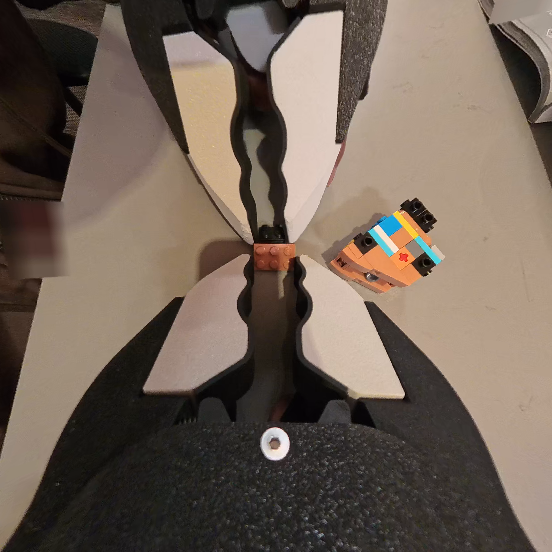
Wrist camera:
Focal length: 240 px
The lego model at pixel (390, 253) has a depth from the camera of 11.8 centimetres.
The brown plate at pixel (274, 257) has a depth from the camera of 14.2 centimetres.
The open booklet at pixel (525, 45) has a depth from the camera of 16.9 centimetres.
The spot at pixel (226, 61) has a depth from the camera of 9.3 centimetres.
